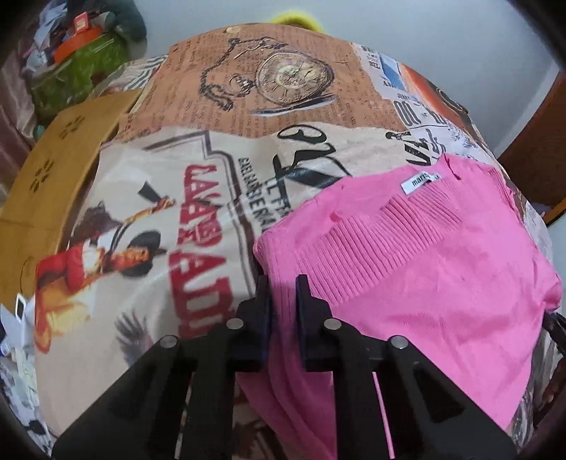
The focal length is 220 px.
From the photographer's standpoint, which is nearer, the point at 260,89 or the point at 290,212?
the point at 290,212

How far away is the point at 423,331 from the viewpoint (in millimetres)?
98

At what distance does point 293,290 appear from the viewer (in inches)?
4.44

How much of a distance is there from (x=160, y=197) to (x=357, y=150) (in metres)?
0.204

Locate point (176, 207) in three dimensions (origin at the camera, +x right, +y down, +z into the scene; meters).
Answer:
(-0.097, -0.019, 0.181)

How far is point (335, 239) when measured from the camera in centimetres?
13.6

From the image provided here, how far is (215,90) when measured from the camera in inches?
10.59

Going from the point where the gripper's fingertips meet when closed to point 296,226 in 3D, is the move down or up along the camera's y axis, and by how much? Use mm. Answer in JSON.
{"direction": "up", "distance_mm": 37}

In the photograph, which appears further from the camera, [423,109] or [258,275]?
[423,109]

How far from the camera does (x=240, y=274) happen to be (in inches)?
5.08

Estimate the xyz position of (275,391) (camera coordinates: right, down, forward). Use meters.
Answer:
(-0.004, 0.081, 0.086)

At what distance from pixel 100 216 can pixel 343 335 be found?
0.740 feet

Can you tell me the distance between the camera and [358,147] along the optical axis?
0.654 feet

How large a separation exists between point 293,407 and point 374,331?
0.059 metres

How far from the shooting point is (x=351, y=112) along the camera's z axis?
257mm

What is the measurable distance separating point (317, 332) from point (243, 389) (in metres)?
0.054

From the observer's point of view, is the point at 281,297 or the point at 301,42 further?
the point at 301,42

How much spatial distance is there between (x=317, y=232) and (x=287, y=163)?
0.102m

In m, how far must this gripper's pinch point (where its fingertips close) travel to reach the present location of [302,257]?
0.021

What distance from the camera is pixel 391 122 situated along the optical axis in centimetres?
25.3

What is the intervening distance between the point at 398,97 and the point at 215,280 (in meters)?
0.404

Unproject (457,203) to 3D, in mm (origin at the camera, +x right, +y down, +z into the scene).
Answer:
(150, -22, 142)

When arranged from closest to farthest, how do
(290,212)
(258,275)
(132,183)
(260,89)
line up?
(258,275)
(290,212)
(132,183)
(260,89)

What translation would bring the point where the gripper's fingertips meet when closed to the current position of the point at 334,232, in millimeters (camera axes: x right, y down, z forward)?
(33, -33, 8)

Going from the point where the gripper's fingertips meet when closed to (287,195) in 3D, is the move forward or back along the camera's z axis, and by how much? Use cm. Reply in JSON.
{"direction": "forward", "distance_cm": 4.3}

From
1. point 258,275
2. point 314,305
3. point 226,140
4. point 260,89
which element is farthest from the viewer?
point 260,89

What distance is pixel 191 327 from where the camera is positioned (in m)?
0.106
